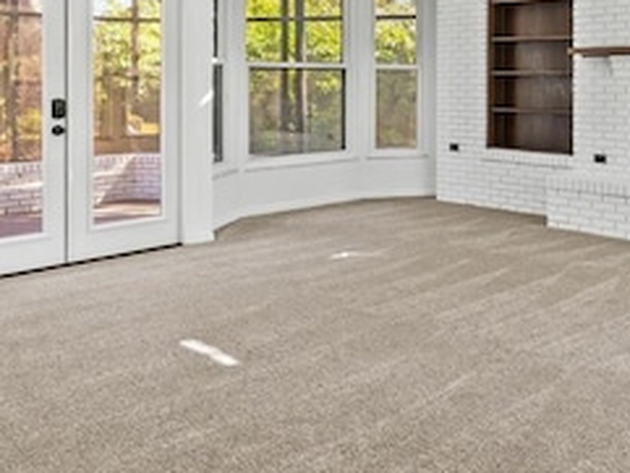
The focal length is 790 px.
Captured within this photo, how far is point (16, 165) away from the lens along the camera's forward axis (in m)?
5.40

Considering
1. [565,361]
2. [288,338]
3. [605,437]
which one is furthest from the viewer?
[288,338]

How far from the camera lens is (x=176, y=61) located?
19.4 feet

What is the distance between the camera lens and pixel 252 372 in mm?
3419

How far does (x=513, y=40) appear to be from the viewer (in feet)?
23.4

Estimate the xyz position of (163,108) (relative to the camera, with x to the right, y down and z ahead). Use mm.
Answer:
(-1033, -939, 5955)

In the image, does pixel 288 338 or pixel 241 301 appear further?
pixel 241 301

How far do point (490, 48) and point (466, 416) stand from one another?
522cm

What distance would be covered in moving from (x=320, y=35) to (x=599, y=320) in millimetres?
4821

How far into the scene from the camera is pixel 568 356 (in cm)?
330

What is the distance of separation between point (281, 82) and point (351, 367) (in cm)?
471

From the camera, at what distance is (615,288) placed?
14.1ft

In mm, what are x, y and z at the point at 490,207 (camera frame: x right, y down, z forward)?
(1677, -267, 7405)

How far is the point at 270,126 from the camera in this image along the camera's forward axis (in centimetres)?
763

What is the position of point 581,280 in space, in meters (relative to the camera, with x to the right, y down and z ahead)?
(1.58, 0.27, 4.53)

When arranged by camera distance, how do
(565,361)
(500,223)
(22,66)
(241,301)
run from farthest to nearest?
(500,223), (22,66), (241,301), (565,361)

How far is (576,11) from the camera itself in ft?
20.3

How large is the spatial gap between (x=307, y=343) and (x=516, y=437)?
1314mm

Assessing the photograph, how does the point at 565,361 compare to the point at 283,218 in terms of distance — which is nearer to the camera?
the point at 565,361

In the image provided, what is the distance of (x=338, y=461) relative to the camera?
2580 mm

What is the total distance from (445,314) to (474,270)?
0.97 m

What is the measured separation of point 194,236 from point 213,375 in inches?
113

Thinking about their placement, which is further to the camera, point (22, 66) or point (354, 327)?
point (22, 66)
